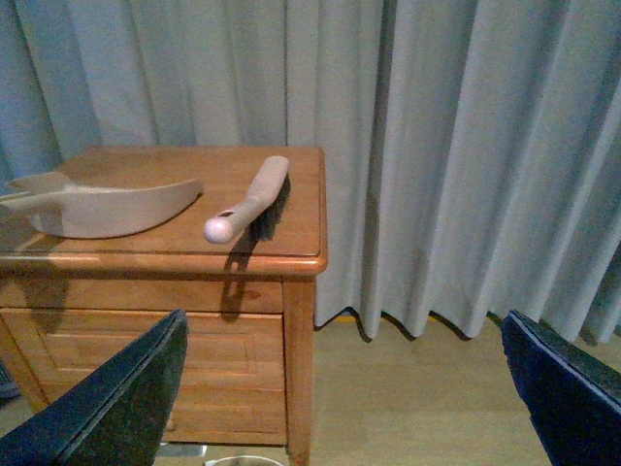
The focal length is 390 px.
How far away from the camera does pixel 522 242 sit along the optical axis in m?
0.92

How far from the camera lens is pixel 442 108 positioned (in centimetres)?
74.7

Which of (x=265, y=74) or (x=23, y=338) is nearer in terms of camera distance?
(x=23, y=338)

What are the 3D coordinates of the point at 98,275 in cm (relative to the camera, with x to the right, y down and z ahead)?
(-26.2, 4.7, 47.5)

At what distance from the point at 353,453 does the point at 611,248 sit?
2.363 ft

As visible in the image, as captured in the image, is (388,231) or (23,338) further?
(388,231)

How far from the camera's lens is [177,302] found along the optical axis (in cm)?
49.8

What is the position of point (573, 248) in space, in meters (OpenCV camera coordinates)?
(0.624, 0.026, 0.906)

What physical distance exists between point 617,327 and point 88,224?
1.23 meters

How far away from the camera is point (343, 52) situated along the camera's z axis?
28.28 inches

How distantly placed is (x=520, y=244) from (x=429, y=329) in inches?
11.99

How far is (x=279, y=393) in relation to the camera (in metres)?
0.60

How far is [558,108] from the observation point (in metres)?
0.73

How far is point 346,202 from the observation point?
888 mm

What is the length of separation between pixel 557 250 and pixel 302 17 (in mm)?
730

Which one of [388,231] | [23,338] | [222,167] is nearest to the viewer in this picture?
[23,338]

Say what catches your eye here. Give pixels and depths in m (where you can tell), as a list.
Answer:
- brush (251, 199): 0.411 m
- dustpan (108, 208)

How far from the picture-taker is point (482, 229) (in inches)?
35.14
